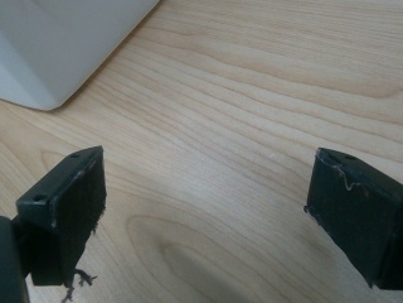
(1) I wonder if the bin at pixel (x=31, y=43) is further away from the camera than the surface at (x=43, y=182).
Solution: yes
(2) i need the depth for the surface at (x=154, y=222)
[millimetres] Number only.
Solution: 120
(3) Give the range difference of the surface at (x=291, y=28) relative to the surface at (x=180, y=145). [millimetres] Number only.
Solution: 42
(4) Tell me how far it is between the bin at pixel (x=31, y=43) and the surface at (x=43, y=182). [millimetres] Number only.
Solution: 107
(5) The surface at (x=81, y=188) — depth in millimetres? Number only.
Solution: 77
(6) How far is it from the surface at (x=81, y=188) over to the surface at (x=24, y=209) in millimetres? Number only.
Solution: 18
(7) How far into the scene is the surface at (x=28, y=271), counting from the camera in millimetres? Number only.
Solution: 64
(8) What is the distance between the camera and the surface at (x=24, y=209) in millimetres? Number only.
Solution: 61
